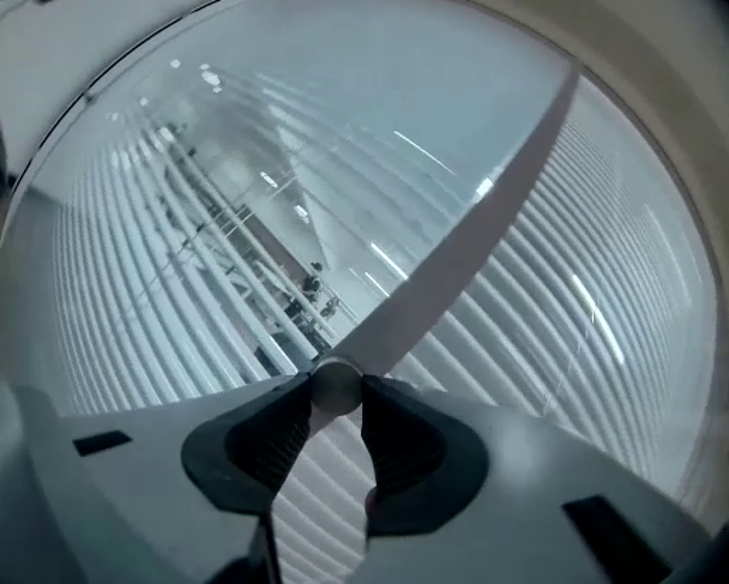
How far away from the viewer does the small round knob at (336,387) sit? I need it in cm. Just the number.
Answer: 11
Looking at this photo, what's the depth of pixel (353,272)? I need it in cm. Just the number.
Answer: 16
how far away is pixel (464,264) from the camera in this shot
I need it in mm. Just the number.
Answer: 139
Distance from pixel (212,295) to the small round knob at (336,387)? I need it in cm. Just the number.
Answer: 12
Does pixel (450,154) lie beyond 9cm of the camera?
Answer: Yes
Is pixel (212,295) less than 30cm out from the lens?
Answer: Yes
